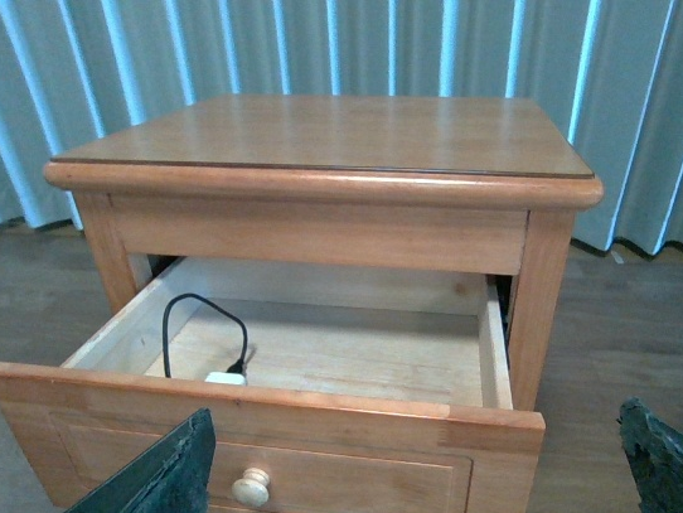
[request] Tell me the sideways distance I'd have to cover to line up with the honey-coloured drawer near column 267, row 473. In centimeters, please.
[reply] 7.8 to the left
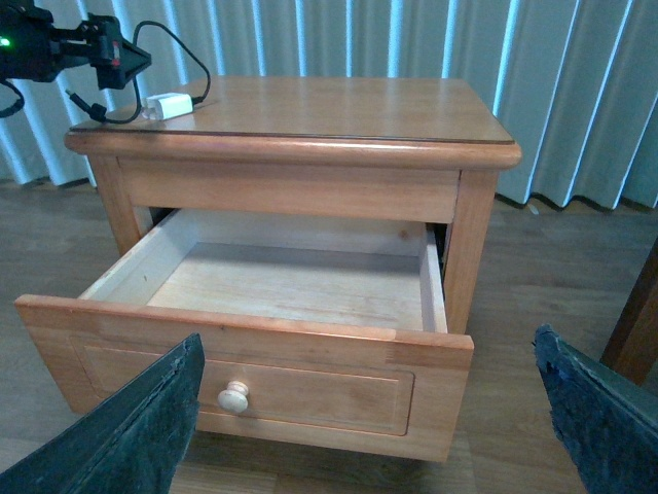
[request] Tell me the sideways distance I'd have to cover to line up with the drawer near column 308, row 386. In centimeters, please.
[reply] 2.5 to the left
